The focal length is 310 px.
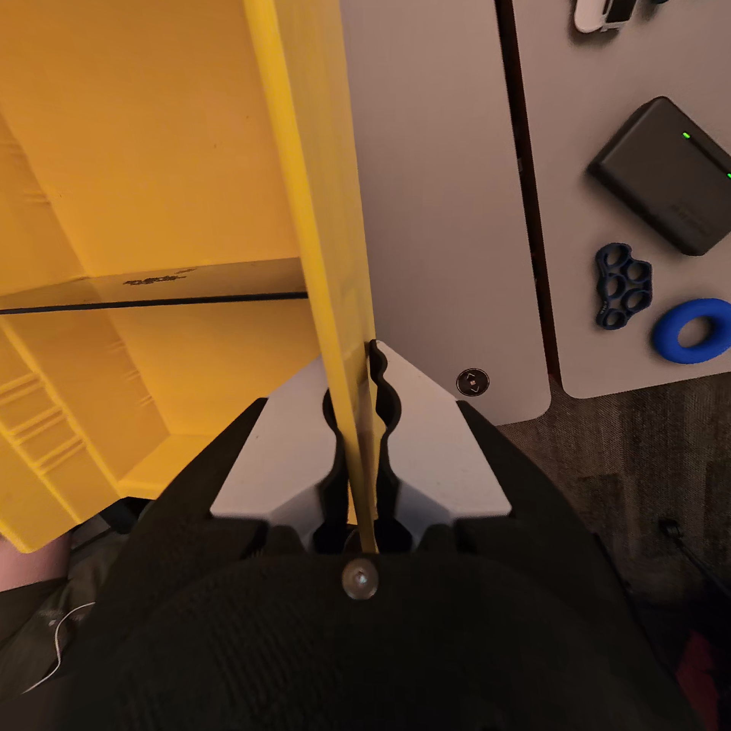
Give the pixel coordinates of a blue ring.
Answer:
(692, 330)

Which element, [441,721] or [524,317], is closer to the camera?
[441,721]

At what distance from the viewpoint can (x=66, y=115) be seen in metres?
0.15

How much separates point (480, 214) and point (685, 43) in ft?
0.61

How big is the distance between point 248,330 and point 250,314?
11 mm

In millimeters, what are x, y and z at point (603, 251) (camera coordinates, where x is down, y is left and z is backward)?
(-108, -227, -292)

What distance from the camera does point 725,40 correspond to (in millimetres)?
232

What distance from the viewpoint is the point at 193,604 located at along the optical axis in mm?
47

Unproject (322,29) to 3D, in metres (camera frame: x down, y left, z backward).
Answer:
(-0.098, 0.013, -0.089)

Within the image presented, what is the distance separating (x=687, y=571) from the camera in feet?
4.23

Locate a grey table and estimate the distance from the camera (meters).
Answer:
(435,198), 0.277 meters

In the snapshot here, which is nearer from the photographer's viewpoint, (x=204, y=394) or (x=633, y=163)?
(x=204, y=394)

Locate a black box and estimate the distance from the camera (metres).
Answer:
[664,174], 0.254 metres

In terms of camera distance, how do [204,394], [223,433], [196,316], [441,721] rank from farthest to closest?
[204,394] > [196,316] > [223,433] > [441,721]

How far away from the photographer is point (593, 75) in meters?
0.25

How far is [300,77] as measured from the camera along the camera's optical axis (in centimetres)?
6.6

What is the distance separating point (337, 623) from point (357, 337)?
86 mm

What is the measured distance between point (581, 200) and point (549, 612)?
0.35m

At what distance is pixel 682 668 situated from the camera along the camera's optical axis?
56.42 inches

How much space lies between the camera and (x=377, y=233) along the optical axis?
0.969 ft
